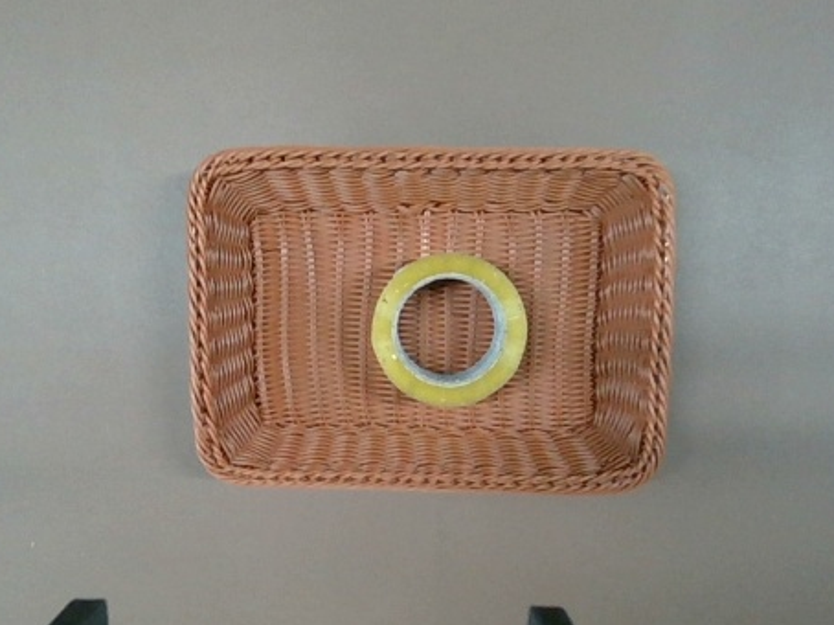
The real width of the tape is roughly 112 mm.
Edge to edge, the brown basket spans 343 mm.
